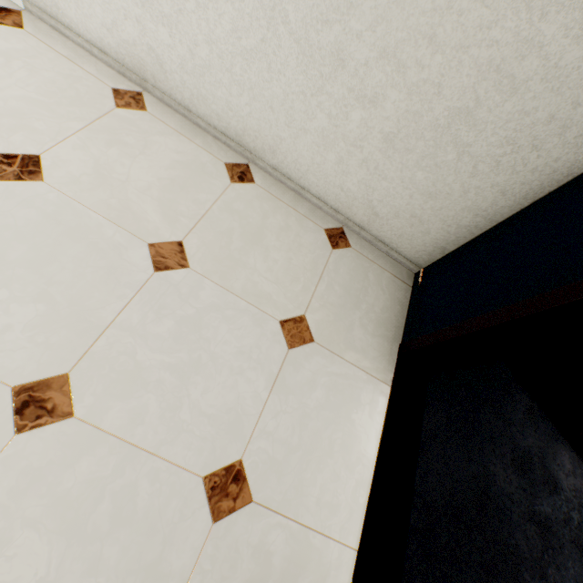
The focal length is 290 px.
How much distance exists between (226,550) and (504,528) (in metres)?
1.50

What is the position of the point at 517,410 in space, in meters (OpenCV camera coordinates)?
(1.53, 0.80, 1.97)

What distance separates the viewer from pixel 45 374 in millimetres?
1069

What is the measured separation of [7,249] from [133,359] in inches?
26.5

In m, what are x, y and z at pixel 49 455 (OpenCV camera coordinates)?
(-0.82, 0.56, 0.99)

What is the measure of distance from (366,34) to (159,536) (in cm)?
208

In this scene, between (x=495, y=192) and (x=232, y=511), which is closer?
(x=232, y=511)

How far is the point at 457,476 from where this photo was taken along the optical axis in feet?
5.19

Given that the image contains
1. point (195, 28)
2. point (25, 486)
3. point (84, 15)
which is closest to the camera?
point (25, 486)

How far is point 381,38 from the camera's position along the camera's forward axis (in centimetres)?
121

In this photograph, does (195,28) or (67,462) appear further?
(195,28)

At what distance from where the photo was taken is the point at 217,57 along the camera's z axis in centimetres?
150

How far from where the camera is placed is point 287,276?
167 cm

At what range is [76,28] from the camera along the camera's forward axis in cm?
167

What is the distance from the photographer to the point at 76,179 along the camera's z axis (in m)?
1.41

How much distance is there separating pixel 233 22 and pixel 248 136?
20.6 inches

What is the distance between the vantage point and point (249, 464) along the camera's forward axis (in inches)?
47.8

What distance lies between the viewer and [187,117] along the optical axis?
1.83 meters

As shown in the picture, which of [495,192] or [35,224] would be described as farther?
[495,192]

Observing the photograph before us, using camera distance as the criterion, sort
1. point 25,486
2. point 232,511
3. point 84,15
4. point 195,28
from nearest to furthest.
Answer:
point 25,486 → point 232,511 → point 195,28 → point 84,15

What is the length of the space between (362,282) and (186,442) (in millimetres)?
1306

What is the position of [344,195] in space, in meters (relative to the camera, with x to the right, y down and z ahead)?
(0.34, -0.61, 1.85)

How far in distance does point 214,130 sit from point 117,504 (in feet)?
6.34
